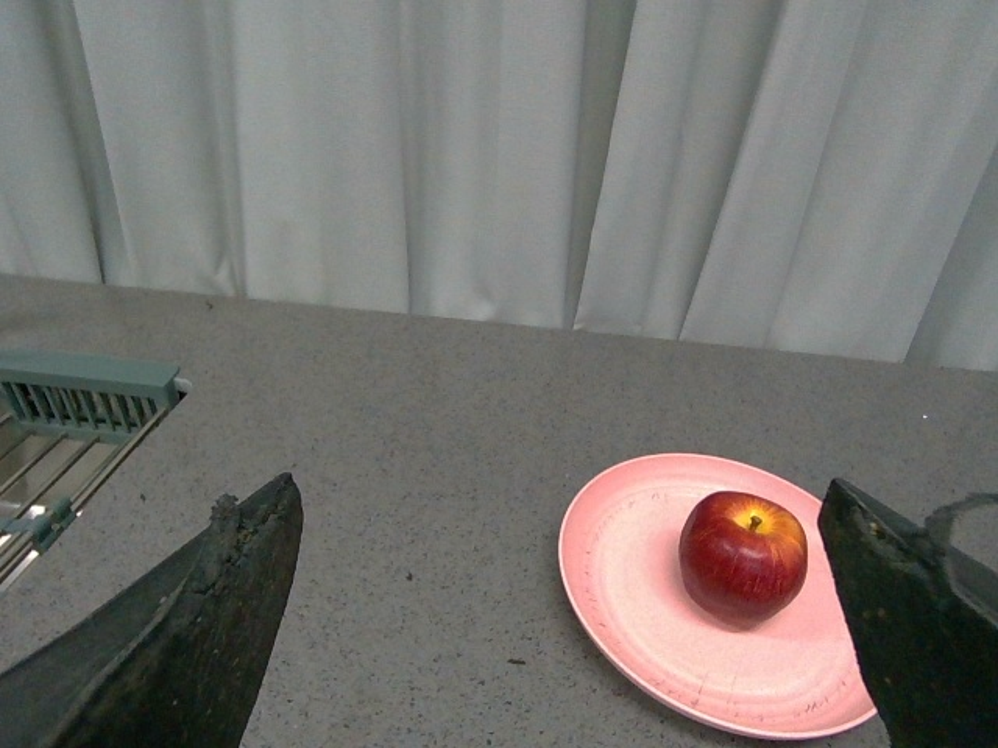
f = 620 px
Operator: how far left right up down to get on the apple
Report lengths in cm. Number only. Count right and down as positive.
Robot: [13.9, 20.9]
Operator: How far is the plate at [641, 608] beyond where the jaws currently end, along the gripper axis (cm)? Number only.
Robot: 20.5
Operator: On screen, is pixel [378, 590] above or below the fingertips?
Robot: below
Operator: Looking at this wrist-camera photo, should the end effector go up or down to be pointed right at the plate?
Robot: down
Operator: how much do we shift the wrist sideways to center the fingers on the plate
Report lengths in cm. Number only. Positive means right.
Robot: 8.6
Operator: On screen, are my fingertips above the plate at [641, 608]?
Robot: yes
